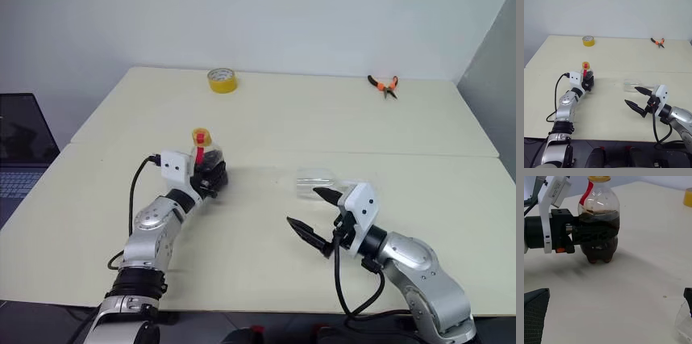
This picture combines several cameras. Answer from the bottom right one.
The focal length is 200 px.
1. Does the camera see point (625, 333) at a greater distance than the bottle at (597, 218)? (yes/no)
No
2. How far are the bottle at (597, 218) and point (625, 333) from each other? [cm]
17.0 cm
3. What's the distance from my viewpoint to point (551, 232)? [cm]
29.9 cm
